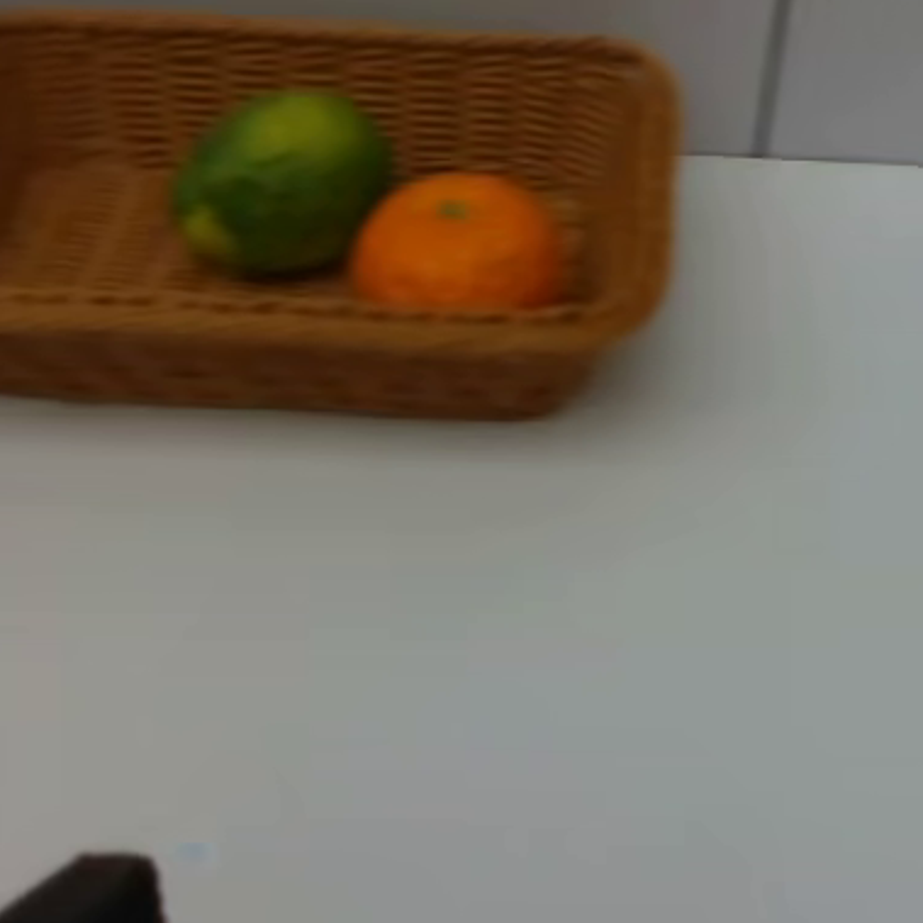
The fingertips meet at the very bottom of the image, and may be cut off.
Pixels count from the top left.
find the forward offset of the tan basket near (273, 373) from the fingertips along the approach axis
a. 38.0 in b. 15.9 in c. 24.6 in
b

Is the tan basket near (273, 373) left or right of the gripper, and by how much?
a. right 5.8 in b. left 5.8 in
b

